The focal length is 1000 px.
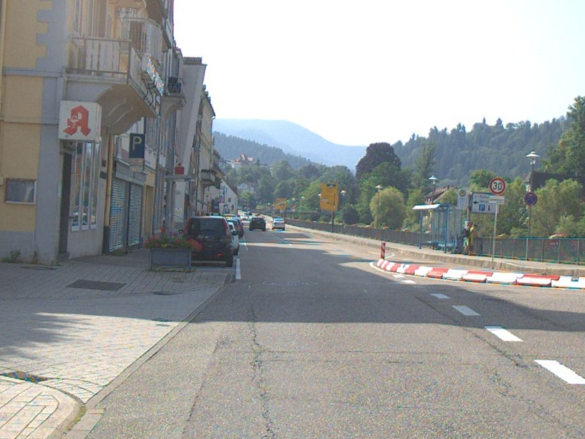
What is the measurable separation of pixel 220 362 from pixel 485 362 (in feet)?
8.87

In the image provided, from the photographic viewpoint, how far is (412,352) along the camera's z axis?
10939 millimetres

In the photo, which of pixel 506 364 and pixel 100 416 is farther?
pixel 506 364

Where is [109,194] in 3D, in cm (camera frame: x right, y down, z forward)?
(-562, -73, 3059)

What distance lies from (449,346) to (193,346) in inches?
114

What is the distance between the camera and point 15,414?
23.8 feet

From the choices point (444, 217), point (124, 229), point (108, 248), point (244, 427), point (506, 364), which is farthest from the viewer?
point (444, 217)

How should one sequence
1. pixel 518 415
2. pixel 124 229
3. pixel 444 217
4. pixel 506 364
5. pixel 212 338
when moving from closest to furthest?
pixel 518 415, pixel 506 364, pixel 212 338, pixel 124 229, pixel 444 217

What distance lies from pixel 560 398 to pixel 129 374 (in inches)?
152

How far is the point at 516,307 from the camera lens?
52.9 ft

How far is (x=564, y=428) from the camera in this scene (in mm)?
7243

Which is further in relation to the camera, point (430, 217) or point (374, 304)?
point (430, 217)

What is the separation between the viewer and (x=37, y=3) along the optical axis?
2200 cm

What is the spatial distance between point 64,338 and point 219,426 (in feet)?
16.1

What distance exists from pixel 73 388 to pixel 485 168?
2996 centimetres

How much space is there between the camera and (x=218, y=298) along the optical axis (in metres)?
17.4

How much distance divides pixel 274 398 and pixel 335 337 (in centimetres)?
393

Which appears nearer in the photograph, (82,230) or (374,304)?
(374,304)

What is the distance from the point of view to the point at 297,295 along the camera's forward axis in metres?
18.0

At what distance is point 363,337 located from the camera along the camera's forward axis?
12051mm

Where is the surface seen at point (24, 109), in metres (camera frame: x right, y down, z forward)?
(-5.92, -2.31, 22.04)

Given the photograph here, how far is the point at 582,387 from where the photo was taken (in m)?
8.92

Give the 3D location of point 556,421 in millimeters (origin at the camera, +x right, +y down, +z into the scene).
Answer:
(1971, 1434, 7538)
